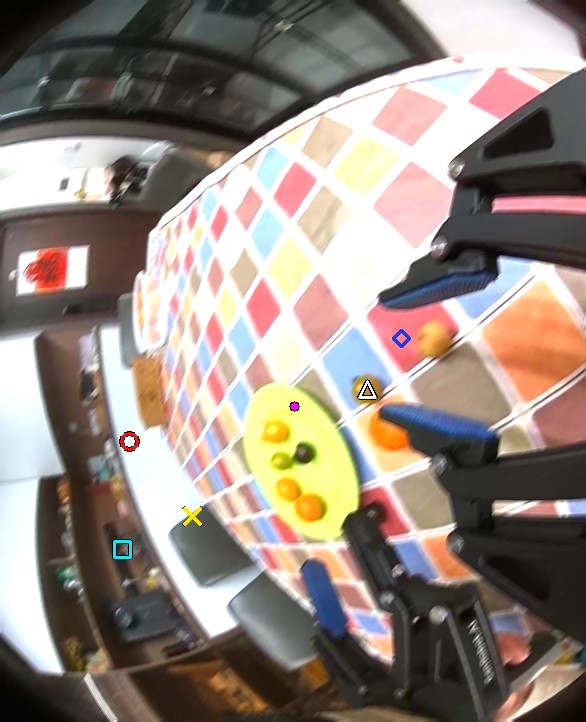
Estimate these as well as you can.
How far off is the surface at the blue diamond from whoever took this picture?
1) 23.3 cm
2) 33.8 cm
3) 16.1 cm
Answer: 1
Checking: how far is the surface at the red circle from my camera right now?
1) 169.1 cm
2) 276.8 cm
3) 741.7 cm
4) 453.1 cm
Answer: 1
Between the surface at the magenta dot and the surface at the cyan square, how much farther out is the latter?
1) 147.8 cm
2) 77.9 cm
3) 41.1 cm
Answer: 2
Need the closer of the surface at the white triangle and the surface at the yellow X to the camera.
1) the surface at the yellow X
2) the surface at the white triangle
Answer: 2
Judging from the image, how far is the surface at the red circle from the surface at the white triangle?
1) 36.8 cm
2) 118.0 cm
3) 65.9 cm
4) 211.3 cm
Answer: 4
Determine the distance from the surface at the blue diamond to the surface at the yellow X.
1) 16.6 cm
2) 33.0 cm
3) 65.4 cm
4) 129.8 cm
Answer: 4
